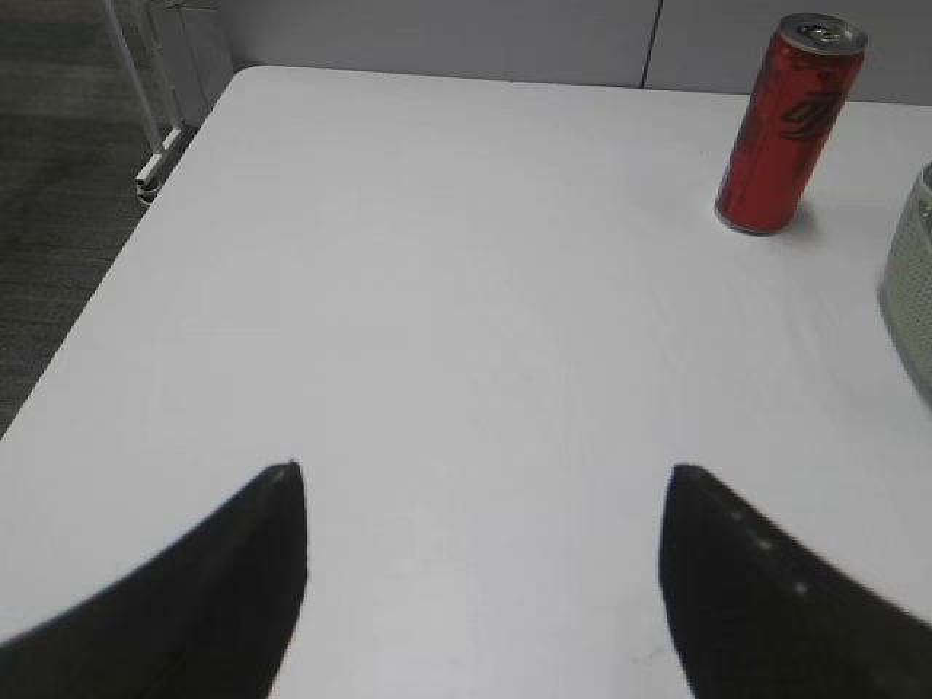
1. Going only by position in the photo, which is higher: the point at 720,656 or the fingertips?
The fingertips.
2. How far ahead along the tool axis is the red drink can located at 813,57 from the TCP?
36.1 cm.
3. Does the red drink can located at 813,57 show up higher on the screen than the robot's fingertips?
Yes.
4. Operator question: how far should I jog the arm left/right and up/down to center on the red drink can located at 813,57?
Right: 20.1 cm, up: 7.4 cm.
